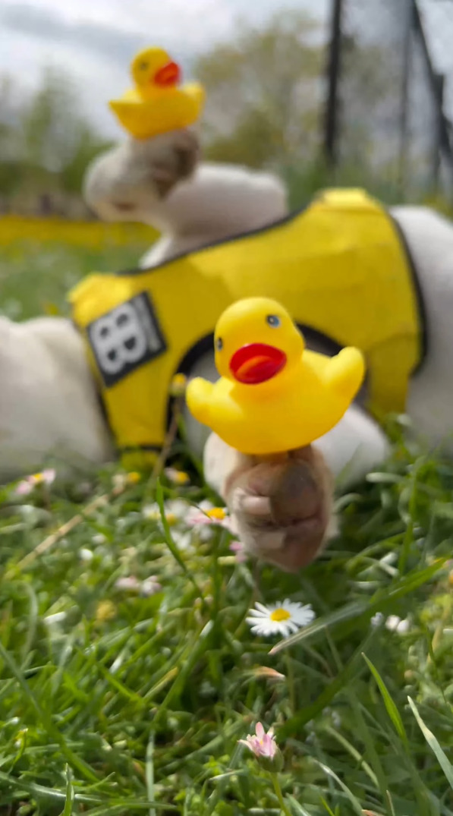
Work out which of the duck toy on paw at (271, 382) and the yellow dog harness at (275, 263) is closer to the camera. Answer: the duck toy on paw
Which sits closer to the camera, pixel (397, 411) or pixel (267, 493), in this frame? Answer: pixel (267, 493)
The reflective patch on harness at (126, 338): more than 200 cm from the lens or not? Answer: no
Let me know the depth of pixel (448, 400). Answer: 76 cm
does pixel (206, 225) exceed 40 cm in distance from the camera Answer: yes
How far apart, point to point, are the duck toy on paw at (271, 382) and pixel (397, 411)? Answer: 28 cm
